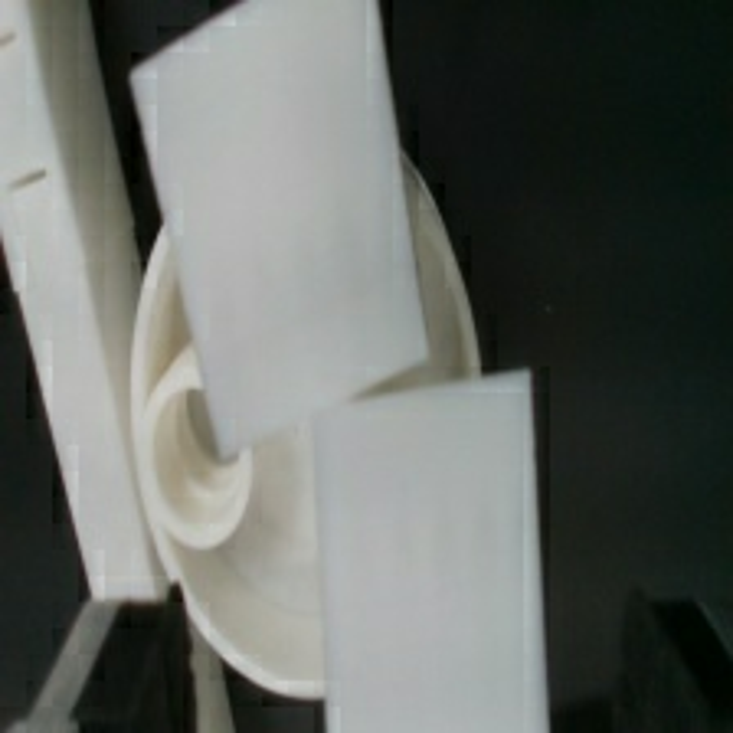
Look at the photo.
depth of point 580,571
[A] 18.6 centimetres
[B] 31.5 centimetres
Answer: [A] 18.6 centimetres
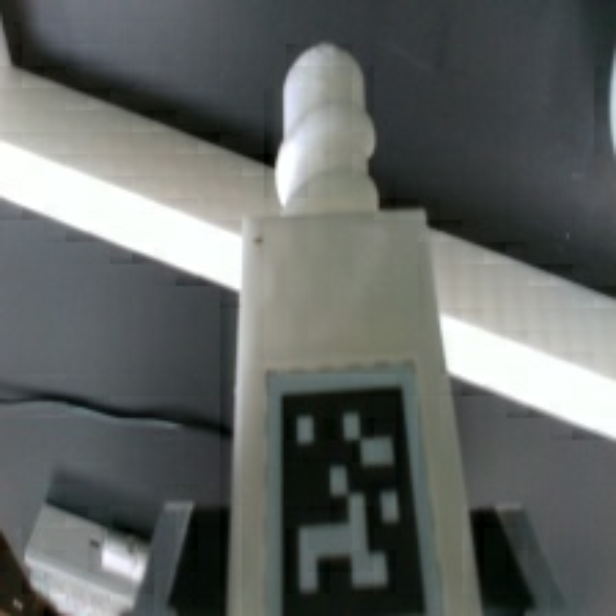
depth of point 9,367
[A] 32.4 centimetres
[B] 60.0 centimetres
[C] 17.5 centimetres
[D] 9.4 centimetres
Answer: [A] 32.4 centimetres
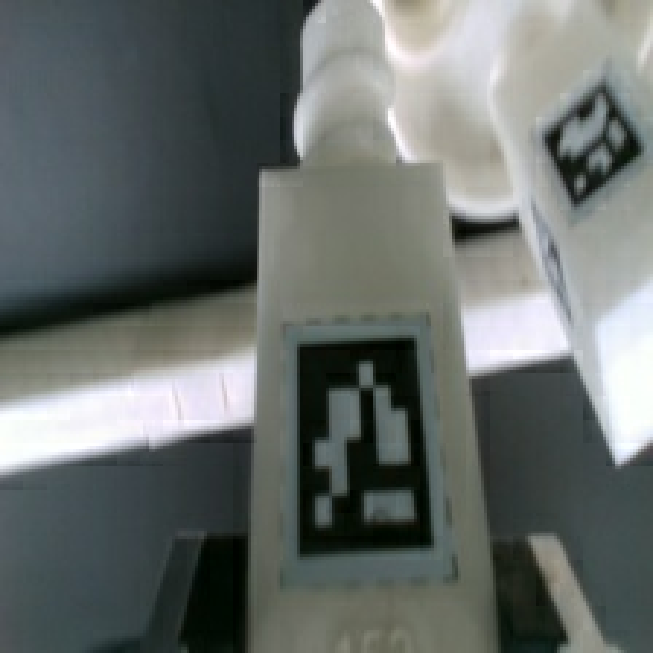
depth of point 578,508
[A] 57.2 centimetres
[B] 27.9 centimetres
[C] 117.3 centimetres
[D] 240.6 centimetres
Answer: [B] 27.9 centimetres
